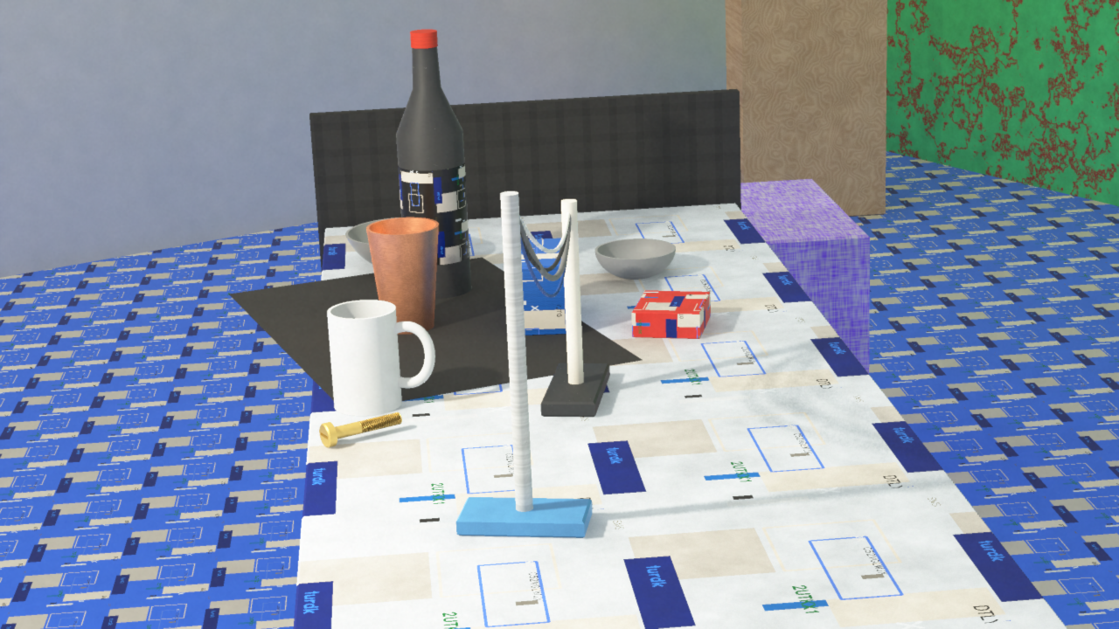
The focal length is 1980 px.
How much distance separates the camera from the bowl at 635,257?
Maybe 2.36 meters.
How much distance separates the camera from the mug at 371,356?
Maybe 1.87 meters.
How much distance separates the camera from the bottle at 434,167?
Maybe 2.22 meters.
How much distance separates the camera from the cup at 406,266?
Maybe 2.10 meters.
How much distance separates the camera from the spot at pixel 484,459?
Maybe 1.76 meters.
